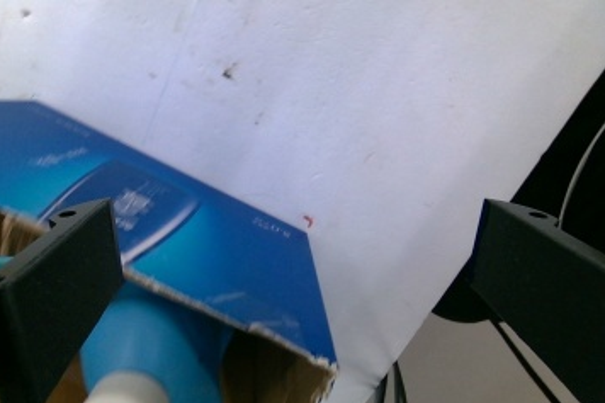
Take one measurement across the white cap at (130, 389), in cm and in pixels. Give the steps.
Physical span ~ 2.6 cm
Endpoints: (94, 389), (162, 389)
Apparent span = 162 - 94 = 68 px
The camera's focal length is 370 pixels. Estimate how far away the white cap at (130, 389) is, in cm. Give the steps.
Depth = focal length * physical span / apparent span = 370 * 2.6 / 68 = 14.1 cm
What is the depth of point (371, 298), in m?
0.343
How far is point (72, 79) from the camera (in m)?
0.287
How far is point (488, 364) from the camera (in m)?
1.143
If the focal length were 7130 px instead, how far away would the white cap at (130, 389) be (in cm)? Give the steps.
Depth = focal length * physical span / apparent span = 7130 * 2.6 / 68 = 272.6 cm
